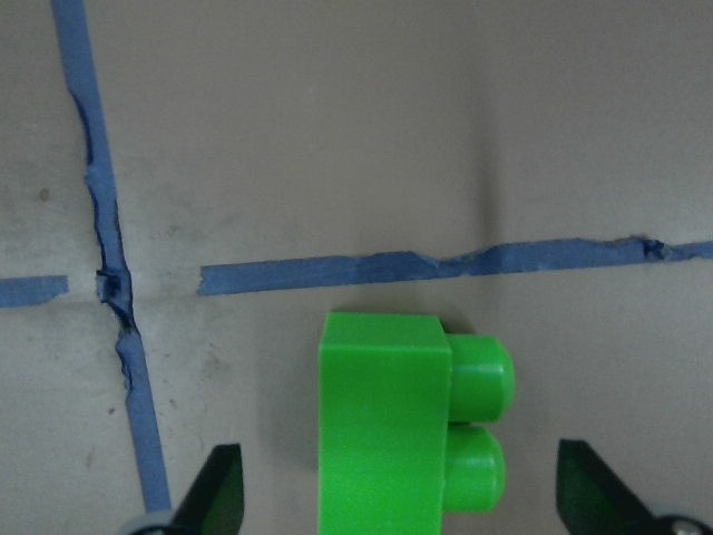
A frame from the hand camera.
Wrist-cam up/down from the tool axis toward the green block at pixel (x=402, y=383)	up
